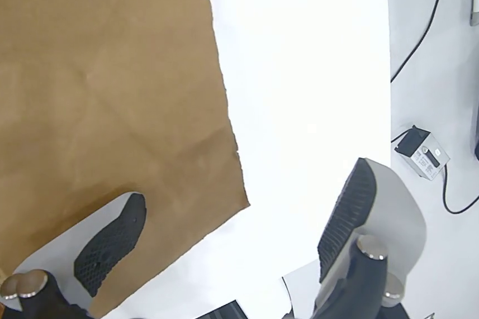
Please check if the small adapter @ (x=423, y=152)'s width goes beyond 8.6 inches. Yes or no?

No.

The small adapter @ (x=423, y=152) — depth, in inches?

Approximately 40.4 inches.

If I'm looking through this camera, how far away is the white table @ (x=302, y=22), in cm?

Approximately 24.3 centimetres.

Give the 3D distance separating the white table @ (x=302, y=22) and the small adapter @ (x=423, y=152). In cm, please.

Approximately 105.5 centimetres.

